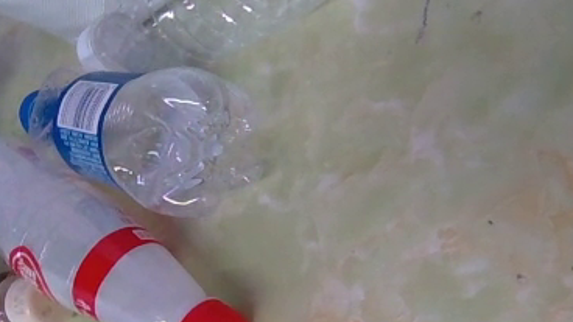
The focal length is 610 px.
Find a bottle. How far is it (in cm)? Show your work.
Position in the image: (59, 232)
Opposite edges: (56, 300), (121, 212)
Size in the image = √((121 − 56)² + (300 − 212)²) = 109 px
Actual size ≈ 4.9 cm
Depth = focal length × actual size / size in the image = 610 × 4.9 / 109 = 27.4 cm
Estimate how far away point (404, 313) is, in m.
0.235
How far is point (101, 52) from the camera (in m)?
0.305
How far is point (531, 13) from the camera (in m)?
0.224
